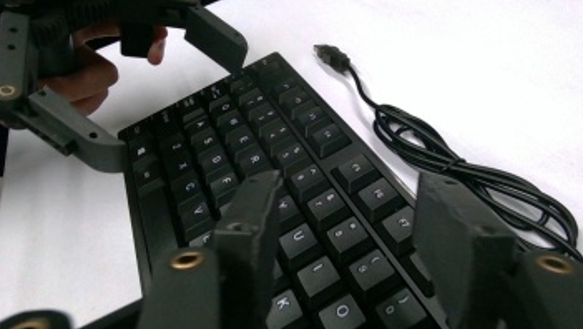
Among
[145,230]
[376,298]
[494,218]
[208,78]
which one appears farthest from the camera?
[208,78]

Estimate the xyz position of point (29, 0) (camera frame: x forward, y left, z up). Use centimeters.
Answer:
(17.5, 12.1, 7.6)

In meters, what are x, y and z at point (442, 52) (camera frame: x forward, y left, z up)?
(0.253, -0.108, 0.080)

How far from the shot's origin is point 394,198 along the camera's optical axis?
15.6cm

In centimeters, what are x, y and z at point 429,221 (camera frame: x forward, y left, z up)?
(8.8, -3.5, -1.4)

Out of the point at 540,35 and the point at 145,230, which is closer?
the point at 145,230

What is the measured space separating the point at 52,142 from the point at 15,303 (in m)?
0.109

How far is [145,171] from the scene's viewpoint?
0.218 meters

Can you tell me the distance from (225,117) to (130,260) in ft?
0.324

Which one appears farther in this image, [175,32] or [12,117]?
[175,32]

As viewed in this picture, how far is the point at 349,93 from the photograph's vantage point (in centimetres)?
24.7

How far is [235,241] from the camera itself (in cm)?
7.1

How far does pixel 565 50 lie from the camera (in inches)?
8.78

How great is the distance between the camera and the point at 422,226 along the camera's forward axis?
0.306ft

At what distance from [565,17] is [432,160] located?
171mm

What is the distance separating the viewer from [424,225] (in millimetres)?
92

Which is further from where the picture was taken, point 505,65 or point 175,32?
point 175,32

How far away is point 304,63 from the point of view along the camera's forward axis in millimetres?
285

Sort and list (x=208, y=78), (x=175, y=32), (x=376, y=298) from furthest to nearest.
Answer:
(x=175, y=32) → (x=208, y=78) → (x=376, y=298)

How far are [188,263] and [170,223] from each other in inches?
4.99

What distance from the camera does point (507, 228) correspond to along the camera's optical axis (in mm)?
68

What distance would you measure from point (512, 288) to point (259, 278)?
47 mm
